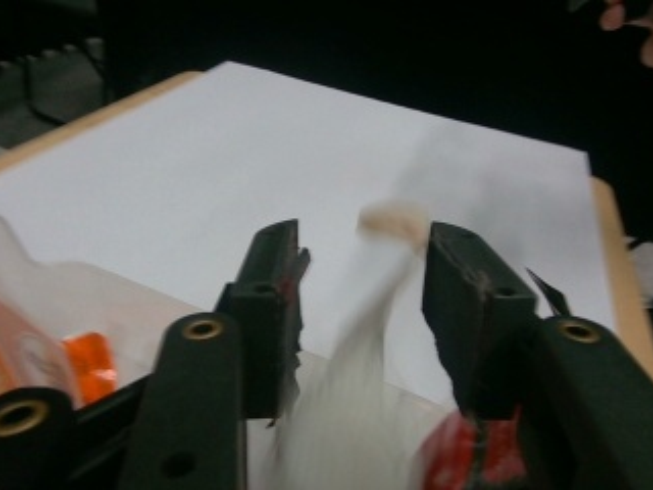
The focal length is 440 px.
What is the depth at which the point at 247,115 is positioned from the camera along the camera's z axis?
0.520 metres

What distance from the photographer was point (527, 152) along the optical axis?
538 millimetres

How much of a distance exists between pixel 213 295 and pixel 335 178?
0.621 feet

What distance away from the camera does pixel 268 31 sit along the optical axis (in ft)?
4.111

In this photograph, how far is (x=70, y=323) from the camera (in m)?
0.244

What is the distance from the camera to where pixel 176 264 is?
31.4 centimetres

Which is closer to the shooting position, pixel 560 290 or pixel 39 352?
pixel 39 352

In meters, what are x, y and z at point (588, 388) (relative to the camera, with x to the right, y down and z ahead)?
(0.035, 0.019, 0.058)

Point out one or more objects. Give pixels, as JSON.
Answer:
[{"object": "pale packet", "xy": [354, 337]}]

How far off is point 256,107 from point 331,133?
105 mm

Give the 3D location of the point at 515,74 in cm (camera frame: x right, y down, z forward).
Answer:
(45.0, -40.6, 105.5)

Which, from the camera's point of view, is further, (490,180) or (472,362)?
(490,180)

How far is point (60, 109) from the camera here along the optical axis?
1.831m

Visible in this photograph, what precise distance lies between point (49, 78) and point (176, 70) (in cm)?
103.2

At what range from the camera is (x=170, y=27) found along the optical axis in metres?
1.359

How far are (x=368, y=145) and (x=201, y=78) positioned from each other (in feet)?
0.851

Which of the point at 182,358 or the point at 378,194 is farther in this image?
the point at 378,194

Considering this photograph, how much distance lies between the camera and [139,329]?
0.238m
